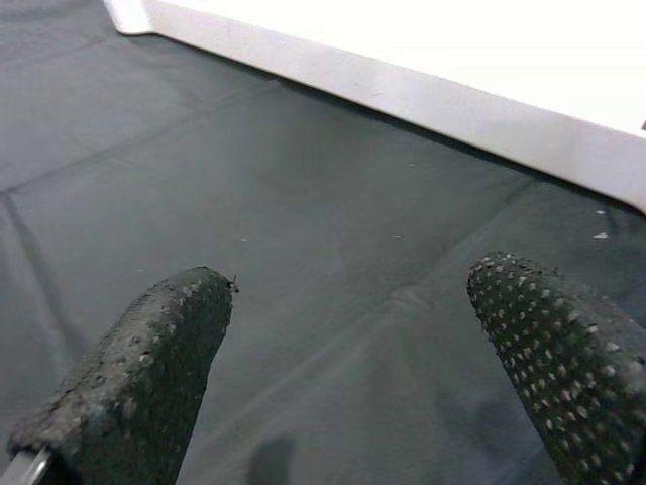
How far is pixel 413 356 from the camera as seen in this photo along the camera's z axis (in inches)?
6.47

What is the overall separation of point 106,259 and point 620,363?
21.0 cm

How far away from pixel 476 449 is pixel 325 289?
0.086 meters

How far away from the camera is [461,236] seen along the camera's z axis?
0.205m

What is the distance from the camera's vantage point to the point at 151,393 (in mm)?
62

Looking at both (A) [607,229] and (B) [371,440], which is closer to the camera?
(B) [371,440]

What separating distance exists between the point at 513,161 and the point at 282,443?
0.651ft

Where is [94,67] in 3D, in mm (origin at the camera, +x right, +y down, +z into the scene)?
(-196, -147, 344)

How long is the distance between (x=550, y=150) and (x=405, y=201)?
0.271 ft

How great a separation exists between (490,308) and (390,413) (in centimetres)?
7.6

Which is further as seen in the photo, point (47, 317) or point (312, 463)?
point (47, 317)

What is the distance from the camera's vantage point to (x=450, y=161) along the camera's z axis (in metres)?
0.244

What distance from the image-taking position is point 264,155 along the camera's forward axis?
25.5 cm

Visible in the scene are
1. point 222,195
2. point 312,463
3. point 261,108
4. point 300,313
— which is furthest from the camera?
point 261,108

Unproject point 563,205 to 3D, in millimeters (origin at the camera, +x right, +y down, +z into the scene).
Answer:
(126, -19, 216)

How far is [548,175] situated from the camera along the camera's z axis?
23.2 cm

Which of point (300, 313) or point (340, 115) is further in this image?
point (340, 115)

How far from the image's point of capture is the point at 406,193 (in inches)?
8.94

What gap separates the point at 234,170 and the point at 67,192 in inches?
3.85

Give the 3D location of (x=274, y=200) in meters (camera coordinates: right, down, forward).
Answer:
(-0.029, -0.023, 0.228)

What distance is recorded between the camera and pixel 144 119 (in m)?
0.287

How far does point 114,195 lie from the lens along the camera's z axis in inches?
9.25

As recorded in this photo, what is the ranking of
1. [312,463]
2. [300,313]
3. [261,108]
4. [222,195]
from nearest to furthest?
[312,463], [300,313], [222,195], [261,108]
